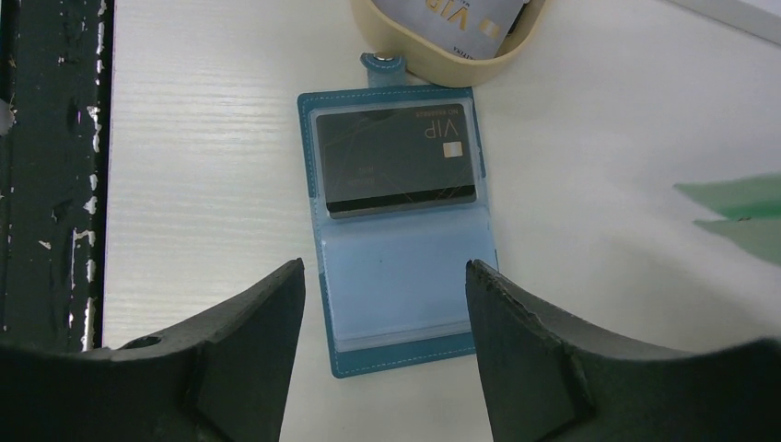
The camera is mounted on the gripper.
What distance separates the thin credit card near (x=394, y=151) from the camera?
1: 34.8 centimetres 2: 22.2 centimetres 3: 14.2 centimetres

2

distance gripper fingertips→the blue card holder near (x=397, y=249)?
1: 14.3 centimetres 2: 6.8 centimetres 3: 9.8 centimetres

2

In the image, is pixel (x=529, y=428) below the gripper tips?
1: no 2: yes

2

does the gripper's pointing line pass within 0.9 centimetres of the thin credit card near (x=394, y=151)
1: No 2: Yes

1

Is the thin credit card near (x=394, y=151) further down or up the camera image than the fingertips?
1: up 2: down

1

